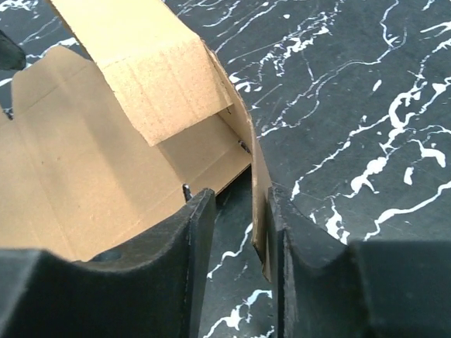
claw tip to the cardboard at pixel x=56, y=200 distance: 18.0 cm
